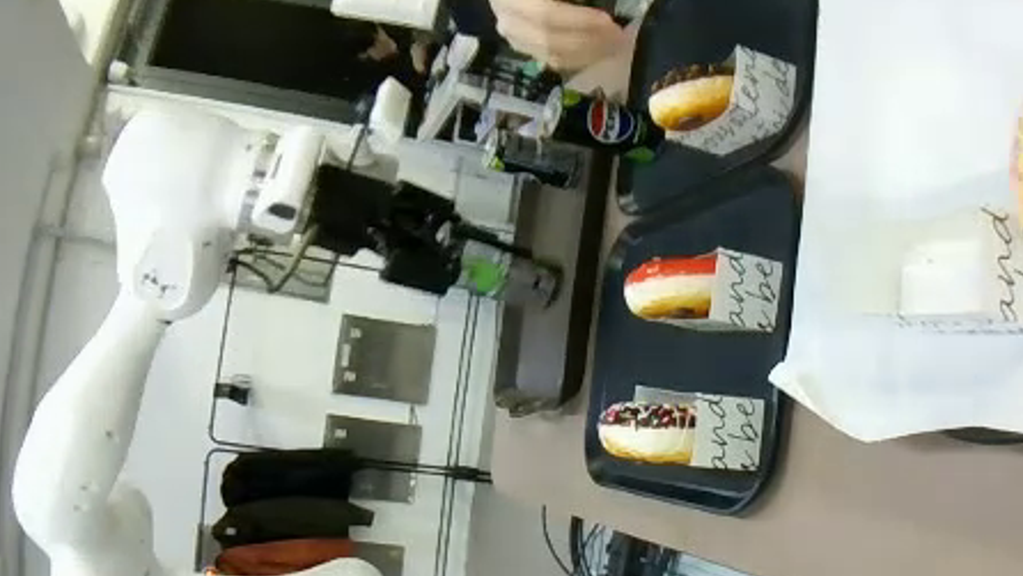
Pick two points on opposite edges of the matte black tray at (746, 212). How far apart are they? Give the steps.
True span ≈ 25.7 cm
Edges: (677, 502), (707, 196)
Span in pixels = √((707 - 677)² + (502 - 196)²) = 307 px
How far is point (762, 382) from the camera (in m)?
0.582
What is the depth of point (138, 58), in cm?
377.7
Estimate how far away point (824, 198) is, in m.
0.479
